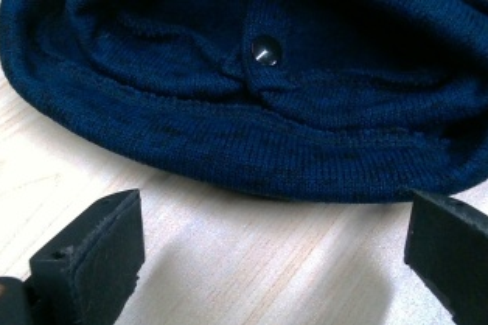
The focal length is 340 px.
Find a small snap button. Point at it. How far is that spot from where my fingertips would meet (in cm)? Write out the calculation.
Where the fingertips would meet: pixel (274, 209), depth ≈ 11.4 cm
Small snap button: pixel (266, 50), depth ≈ 12.7 cm
Forward = object depth − fingertip depth = 12.7 − 11.4 = 1.3 cm
Right of the fingertips ≈ -0.2 cm
Down from the fingertips ≈ -5.9 cm
Straight-line distance = √(forward² + right² + down²) = √(1.3² + (-0.2)² + (-5.9)²) = 6.0 cm
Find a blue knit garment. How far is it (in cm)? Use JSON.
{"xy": [389, 111], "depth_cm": 11.8}
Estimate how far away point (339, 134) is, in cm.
11.9
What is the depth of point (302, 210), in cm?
12.7
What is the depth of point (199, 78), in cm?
12.8
